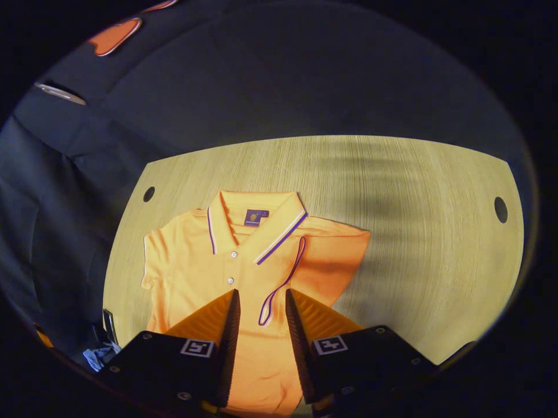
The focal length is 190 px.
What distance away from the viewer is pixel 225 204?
12.59 inches

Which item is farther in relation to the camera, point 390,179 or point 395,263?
point 390,179

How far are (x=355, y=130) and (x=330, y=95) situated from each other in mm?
95

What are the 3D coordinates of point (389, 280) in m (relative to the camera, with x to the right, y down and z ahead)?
(0.144, 0.099, 0.190)

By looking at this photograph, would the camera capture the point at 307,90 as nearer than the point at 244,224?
Yes

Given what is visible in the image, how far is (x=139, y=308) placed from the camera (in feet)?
0.903

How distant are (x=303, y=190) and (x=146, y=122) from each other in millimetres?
391

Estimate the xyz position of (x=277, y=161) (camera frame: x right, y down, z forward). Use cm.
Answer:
(-0.1, -9.8, 33.0)

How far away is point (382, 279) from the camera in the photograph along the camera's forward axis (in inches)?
7.67

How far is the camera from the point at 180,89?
0.212 metres

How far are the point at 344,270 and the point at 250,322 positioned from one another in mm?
152

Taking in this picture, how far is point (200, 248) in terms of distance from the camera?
292mm

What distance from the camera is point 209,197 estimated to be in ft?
1.143

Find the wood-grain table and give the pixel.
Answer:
(417,232)

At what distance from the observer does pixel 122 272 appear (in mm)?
341

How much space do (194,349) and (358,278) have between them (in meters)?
0.209

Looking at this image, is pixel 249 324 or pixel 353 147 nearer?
pixel 249 324

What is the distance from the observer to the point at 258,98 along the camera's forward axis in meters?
0.240
